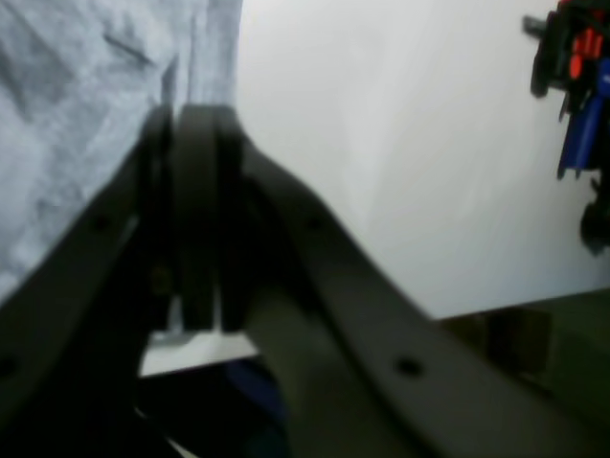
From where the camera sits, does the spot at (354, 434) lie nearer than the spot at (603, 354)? Yes.
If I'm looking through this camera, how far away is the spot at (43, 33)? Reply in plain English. The spot at (43, 33) sits about 0.180 m away.
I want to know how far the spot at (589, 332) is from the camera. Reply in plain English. 2.261 m from the camera.
